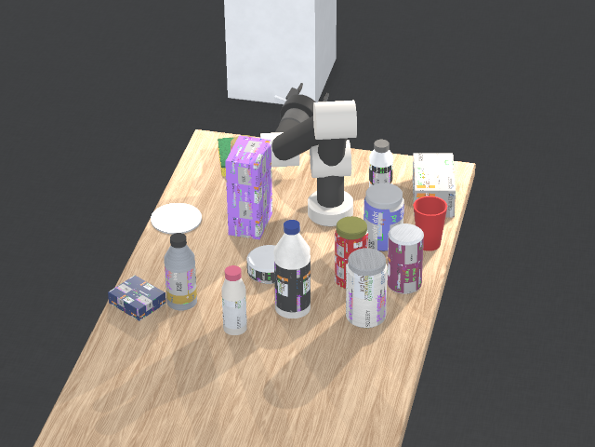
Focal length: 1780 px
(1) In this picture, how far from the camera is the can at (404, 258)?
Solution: 3.30 meters
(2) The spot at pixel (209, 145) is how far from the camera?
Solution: 3.77 meters
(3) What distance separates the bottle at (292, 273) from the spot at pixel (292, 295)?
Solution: 0.05 meters
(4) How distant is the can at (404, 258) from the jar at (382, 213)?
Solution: 0.14 meters
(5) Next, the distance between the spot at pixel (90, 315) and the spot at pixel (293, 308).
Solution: 1.27 meters
